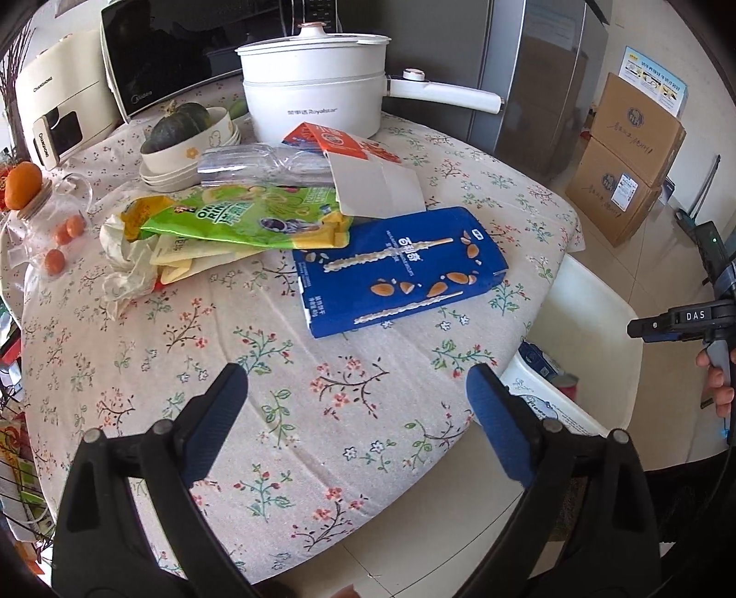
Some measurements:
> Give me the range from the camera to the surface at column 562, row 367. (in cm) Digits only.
42.8
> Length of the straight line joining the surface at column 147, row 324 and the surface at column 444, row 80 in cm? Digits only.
67.9
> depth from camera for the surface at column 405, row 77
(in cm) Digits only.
35.2
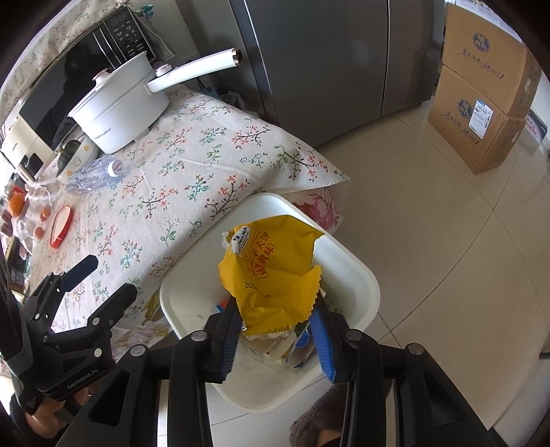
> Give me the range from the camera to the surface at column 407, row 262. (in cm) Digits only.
45.9
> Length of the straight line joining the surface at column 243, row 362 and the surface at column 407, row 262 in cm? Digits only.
44.0
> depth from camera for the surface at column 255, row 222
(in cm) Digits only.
13.4
